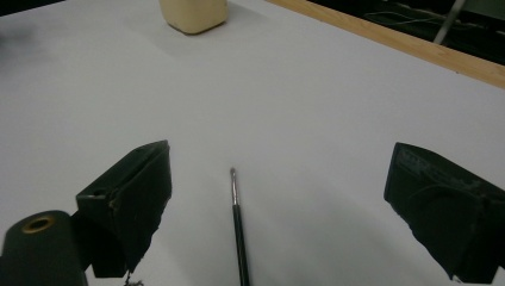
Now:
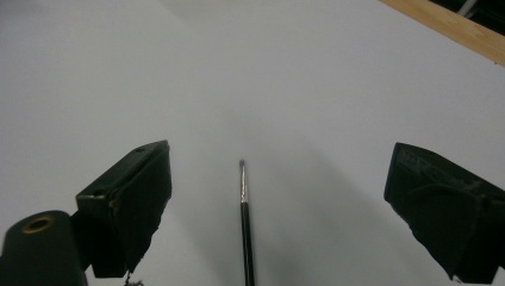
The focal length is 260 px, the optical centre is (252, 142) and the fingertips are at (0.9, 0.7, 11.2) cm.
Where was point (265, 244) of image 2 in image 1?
[258, 245]
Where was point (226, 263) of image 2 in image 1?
[221, 264]
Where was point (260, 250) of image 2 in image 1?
[254, 251]
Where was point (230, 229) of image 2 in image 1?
[223, 231]
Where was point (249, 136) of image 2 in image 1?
[239, 146]
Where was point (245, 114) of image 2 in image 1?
[235, 129]
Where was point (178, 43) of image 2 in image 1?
[171, 76]
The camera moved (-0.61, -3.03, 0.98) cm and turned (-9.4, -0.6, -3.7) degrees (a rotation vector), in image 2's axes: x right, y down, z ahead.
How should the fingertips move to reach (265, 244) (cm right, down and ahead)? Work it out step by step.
In image 1: (258, 245)
Lens distortion: small
Corrected for the turn = (258, 245) rotated by (9.4, 0.6, 3.7) degrees = (255, 199)
Shift in y = 199 - 244 = -45 px
Pixels from centre = 199 - 142 = 57 px
Depth = (focal length * move down - pixels from centre * move ahead) / shift = (260 * (-3.03) - 57 * 0.98) / (-45) = (-787.8 - 55.86) / (-45) = -843.66 / (-45) = 18.7 cm
Right of the camera = (x - centre x) * depth / focal length = (265 - 252) * 18.7 / 260 = 0.9 cm
Down from the camera = (y - centre y) * depth / focal length = (244 - 142) * 18.7 / 260 = 7.3 cm
From the fingertips = (right, down, depth) - fingertips = (0.9, 7.3, 18.7) - (0.9, 0.7, 11.2) = (0.0, 6.6, 7.5) cm
Is that point where the fingertips would close? no
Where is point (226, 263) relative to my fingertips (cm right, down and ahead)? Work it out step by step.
In image 1: (221, 264)
Lens distortion: small
Corrected for the turn = (221, 264) rotated by (9.4, 0.6, 3.7) degrees = (219, 213)
Shift in y = 213 - 263 = -50 px
Pixels from centre = 213 - 142 = 71 px
Depth = (focal length * move down - pixels from centre * move ahead) / shift = (260 * (-3.03) - 71 * 0.98) / (-50) = (-787.8 - 69.58) / (-50) = -857.38 / (-50) = 17.1 cm
Right of the camera = (x - centre x) * depth / focal length = (226 - 252) * 17.1 / 260 = -1.7 cm
Down from the camera = (y - centre y) * depth / focal length = (263 - 142) * 17.1 / 260 = 8.0 cm
From the fingertips = (right, down, depth) - fingertips = (-1.7, 8.0, 17.1) - (0.9, 0.7, 11.2) = (-2.6, 7.3, 5.9) cm
Is that point where the fingertips would close? no
